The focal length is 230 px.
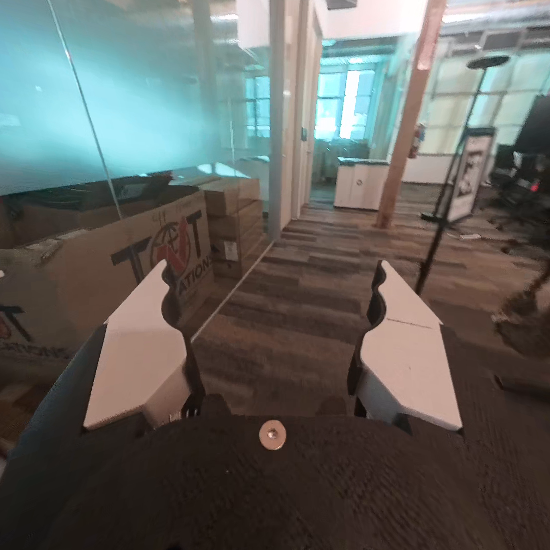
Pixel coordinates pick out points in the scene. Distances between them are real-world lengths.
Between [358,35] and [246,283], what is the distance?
13.765 feet

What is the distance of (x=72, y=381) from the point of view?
0.065m

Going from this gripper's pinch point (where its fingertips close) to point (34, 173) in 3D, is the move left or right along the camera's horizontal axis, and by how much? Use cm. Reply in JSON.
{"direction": "left", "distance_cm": 60.3}

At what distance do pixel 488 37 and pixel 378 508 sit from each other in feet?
25.719

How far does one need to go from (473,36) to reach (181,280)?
7451mm

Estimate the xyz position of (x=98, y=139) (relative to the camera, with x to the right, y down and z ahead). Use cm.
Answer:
(-54.1, -41.8, 71.0)

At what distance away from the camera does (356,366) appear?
71 millimetres

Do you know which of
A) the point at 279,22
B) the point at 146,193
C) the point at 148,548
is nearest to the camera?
the point at 148,548

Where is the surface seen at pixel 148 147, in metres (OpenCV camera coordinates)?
(-0.487, -0.493, 0.889)

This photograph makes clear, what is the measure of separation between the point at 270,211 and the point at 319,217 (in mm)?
1381

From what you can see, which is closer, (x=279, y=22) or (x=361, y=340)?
(x=361, y=340)

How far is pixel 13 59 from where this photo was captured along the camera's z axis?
0.522 m

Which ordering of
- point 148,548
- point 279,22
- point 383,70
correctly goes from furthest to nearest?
point 383,70 → point 279,22 → point 148,548

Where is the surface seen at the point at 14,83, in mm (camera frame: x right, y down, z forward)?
(-595, -437, 526)

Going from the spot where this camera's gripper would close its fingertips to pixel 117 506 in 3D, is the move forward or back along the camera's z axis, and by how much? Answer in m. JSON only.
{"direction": "back", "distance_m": 0.112}

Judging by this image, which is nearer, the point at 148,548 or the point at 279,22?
the point at 148,548

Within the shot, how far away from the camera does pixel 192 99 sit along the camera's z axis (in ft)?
3.608

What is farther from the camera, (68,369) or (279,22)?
(279,22)

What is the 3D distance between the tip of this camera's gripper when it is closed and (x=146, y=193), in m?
1.377

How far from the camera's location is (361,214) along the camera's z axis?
3.917 metres

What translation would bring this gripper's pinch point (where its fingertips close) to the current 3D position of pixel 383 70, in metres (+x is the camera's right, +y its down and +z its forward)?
(1.997, -3.736, 4.074)

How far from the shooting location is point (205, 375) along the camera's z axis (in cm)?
120.0

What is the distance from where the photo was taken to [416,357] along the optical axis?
0.234ft

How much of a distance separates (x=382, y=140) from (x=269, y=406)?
500.6 cm

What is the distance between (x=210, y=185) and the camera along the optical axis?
1610 mm

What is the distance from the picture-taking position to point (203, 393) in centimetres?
110.1

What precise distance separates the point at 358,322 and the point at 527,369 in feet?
2.928
